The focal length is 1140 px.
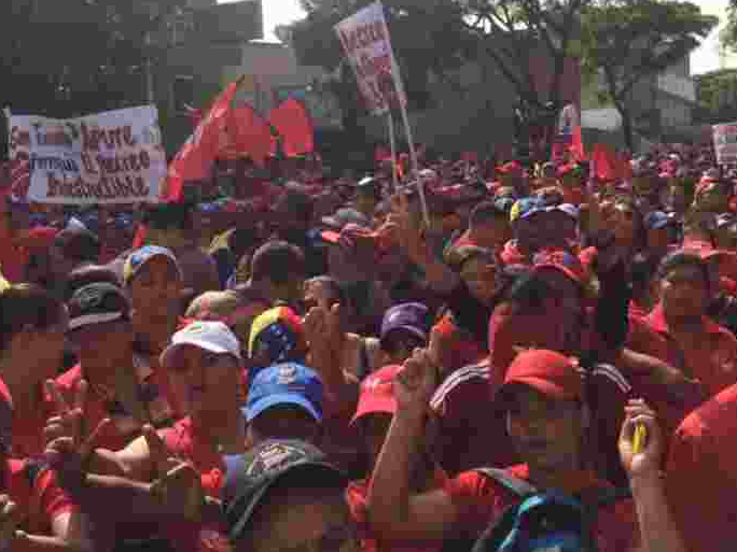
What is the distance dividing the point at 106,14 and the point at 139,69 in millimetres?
1960

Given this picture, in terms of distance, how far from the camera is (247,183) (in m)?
14.8

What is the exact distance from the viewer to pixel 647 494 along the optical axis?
7.71 ft

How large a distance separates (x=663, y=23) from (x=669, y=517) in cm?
4390

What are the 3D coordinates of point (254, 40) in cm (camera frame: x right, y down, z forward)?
(-400, -830, 4010)

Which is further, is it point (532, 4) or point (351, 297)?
point (532, 4)

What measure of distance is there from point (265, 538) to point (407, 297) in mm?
3533

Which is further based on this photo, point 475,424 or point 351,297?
point 351,297

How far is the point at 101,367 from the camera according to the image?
3.73m

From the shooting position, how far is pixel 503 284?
4.22 meters

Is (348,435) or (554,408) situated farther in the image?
(348,435)

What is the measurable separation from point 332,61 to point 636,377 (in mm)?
31642

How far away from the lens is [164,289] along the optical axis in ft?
14.6

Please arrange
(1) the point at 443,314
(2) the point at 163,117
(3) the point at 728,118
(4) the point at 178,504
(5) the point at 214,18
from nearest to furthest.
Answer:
(4) the point at 178,504, (1) the point at 443,314, (2) the point at 163,117, (5) the point at 214,18, (3) the point at 728,118

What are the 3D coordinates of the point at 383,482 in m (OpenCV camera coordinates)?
(0.04, 0.50, 2.78)

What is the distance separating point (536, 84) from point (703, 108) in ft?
105

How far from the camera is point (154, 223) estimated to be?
5.94 m

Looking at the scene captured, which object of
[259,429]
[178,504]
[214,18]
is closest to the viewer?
[178,504]

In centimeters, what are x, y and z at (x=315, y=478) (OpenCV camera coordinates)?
(-10, 39, 223)

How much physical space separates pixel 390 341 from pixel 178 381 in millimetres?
953

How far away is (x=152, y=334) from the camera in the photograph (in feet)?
14.3

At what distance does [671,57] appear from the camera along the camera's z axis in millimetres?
44388

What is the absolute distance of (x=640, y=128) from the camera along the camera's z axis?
188 feet
